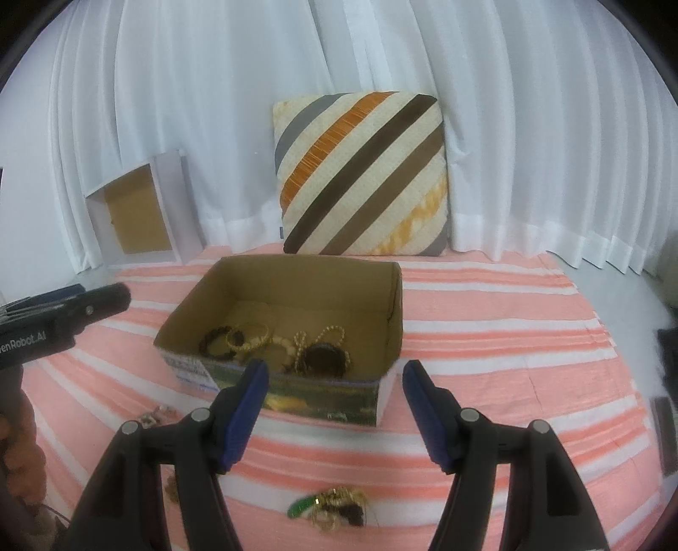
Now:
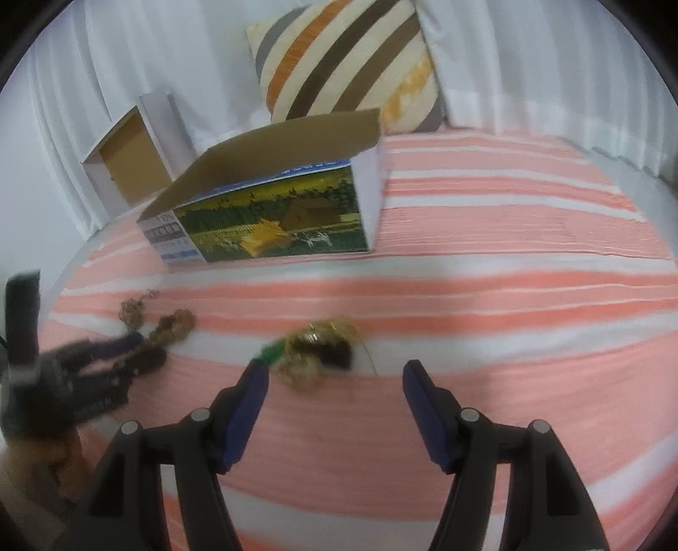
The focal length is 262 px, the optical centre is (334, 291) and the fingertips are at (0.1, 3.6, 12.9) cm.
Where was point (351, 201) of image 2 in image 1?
[372, 404]
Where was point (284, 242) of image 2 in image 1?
[306, 410]
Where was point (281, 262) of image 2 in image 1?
[301, 421]
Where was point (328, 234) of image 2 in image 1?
[346, 415]
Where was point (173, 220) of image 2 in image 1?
[199, 366]
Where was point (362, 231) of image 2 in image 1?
[375, 418]
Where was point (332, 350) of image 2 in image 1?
[349, 511]
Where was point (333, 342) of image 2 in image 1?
[350, 505]
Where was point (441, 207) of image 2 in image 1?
[438, 376]
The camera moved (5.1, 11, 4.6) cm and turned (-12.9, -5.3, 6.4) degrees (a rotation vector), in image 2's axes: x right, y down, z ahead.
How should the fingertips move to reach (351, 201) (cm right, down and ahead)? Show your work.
Match in image 1: (372, 404)
Lens distortion: too large to triangulate
Depth by eye ≈ 18.3 cm
Right of the camera ≈ 1.3 cm
Down from the camera ≈ -6.6 cm
Offset = (right, down, depth) − fingertips = (1.3, -6.6, 18.3) − (0.1, 3.6, 12.9) = (1.2, -10.2, 5.4) cm
Would closing now pinch that exact spot? no
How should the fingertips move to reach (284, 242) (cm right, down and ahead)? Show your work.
Match in image 1: (306, 410)
Lens distortion: too large to triangulate
Depth by eye ≈ 22.6 cm
Right of the camera ≈ -4.4 cm
Down from the camera ≈ -4.4 cm
Offset = (right, down, depth) − fingertips = (-4.4, -4.4, 22.6) − (0.1, 3.6, 12.9) = (-4.5, -8.0, 9.7) cm
Would closing now pinch that exact spot? no
